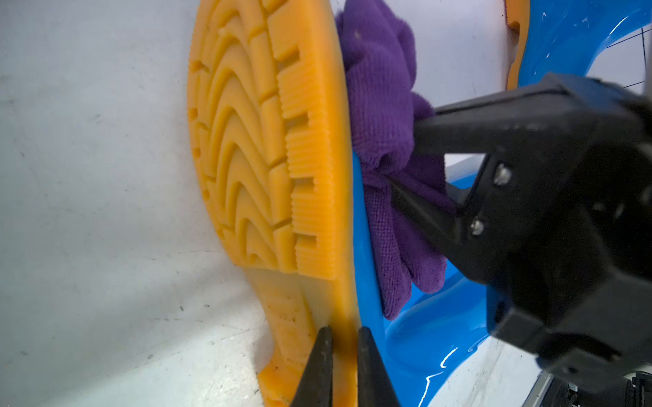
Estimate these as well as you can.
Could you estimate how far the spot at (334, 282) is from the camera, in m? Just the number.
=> 0.075
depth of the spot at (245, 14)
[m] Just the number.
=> 0.070
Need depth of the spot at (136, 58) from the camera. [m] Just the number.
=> 0.108
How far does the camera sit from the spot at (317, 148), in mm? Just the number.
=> 64
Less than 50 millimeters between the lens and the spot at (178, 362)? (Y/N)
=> N
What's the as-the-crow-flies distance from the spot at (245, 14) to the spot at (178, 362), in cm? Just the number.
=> 13.7
